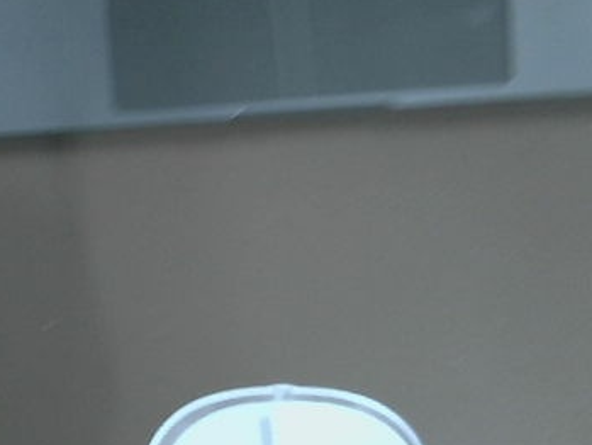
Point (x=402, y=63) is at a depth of 286 mm.
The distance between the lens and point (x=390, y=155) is 290 mm.
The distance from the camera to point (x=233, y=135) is 282 mm.
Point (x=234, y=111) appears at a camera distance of 278 mm.
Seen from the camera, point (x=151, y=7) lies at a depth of 275 mm.
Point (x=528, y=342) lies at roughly 295 mm from the camera.
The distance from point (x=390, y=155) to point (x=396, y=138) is 6 mm.
